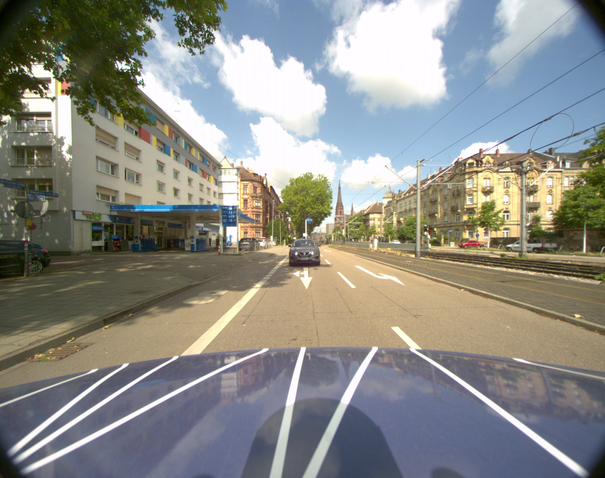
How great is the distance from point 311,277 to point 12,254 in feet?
36.5

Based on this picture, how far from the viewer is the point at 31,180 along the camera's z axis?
708 inches

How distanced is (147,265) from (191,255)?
23.5 feet

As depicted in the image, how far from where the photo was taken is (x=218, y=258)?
1669 centimetres

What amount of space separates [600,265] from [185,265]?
24296 millimetres

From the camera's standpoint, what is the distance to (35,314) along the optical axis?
4.69m

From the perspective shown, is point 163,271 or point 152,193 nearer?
point 163,271

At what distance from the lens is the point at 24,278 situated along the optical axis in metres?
7.45

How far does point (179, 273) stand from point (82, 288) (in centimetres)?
350

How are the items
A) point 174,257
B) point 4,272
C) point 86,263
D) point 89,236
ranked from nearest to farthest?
point 4,272, point 86,263, point 174,257, point 89,236

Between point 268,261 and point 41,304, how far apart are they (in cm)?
1128

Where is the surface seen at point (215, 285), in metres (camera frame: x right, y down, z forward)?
(-3.38, 1.71, 8.17)

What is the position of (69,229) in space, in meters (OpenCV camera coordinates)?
(-19.87, -1.02, 18.06)

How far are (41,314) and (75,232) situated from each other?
19654 mm

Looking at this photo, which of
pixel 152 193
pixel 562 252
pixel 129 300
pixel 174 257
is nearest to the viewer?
pixel 129 300

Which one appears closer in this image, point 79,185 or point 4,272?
point 4,272

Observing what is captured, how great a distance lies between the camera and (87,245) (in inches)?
764

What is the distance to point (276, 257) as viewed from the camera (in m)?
19.7

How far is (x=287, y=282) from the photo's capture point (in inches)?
328

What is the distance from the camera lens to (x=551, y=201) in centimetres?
4575

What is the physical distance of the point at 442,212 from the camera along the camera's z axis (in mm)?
55065

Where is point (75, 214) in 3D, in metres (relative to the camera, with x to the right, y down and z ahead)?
(-19.59, -2.34, 18.21)

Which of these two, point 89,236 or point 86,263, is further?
point 89,236
